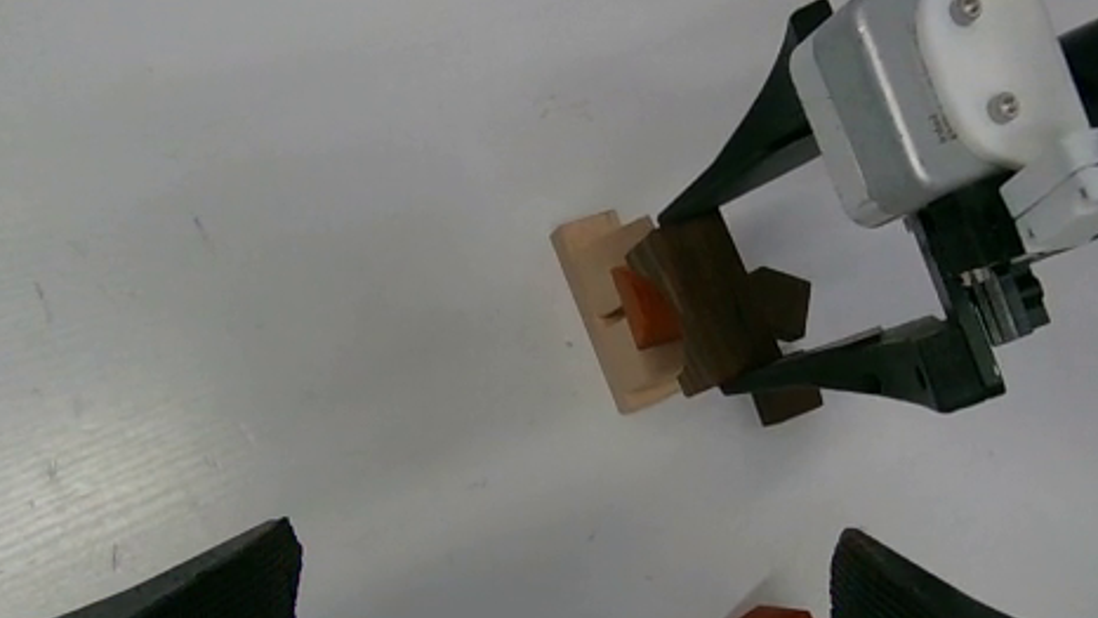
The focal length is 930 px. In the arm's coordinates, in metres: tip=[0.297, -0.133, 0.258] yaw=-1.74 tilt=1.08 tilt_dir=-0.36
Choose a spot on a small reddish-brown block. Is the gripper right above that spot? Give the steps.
Small reddish-brown block: at (646, 307)
Spot straight below the gripper: (377, 561)
Error right in the picture ≈ 0.094 m
Error up in the picture ≈ 0.102 m
Picture right, in the arm's axes = (cos(yaw), sin(yaw)) = (cos(-1.74), sin(-1.74)) = (-0.168, -0.986)
Picture up, in the arm's axes = (-sin(yaw), cos(yaw)) = (0.986, -0.168)
Move = error right · picture right + error up · picture up = 0.094 · (-0.168, -0.986) + 0.102 · (0.986, -0.168) = (0.085, -0.110) m
Target = tip + move = (0.297, -0.133) + (0.085, -0.110) = (0.382, -0.243) m
Length of the move = √(0.085² + (-0.110)²) = 0.139 m
Lined up (within 0.02 m)? 0.139 ≥ 0.02, so no
